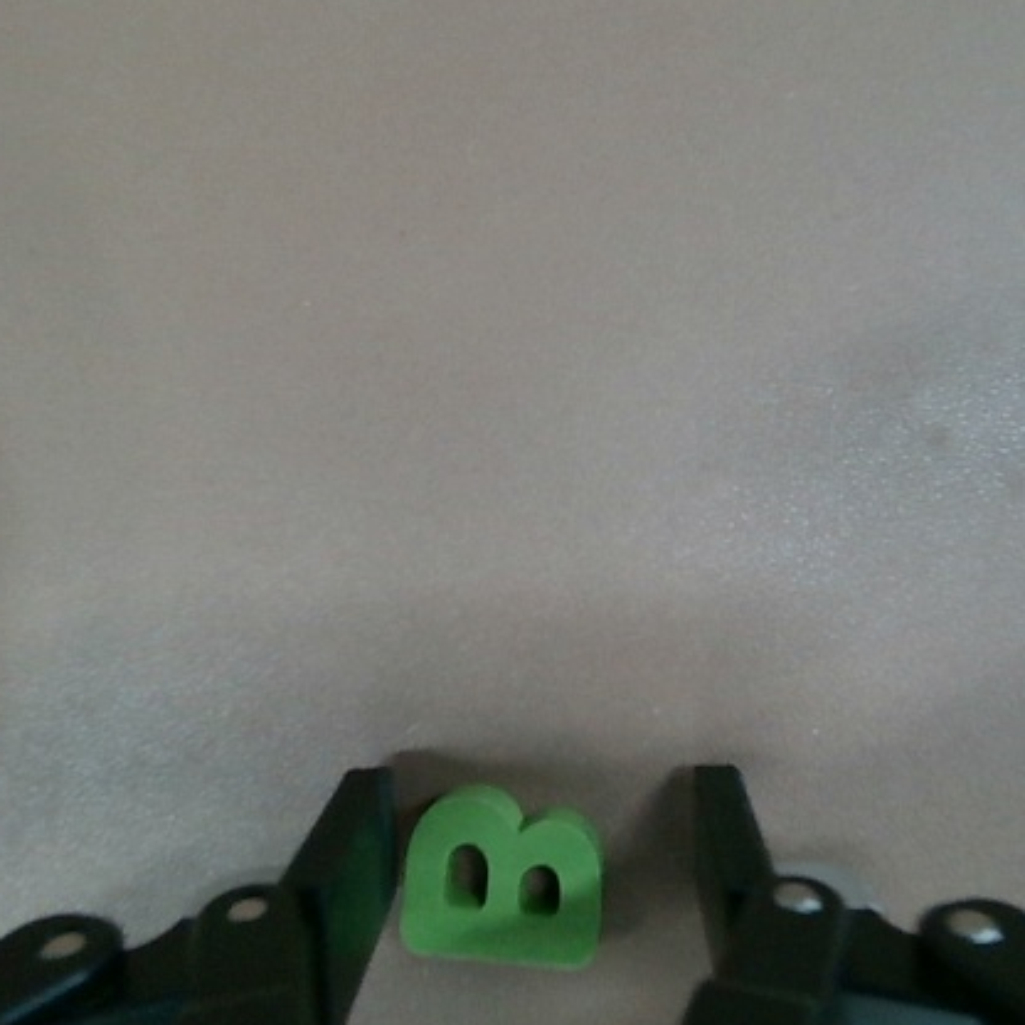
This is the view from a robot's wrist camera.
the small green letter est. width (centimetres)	3
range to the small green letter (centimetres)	15
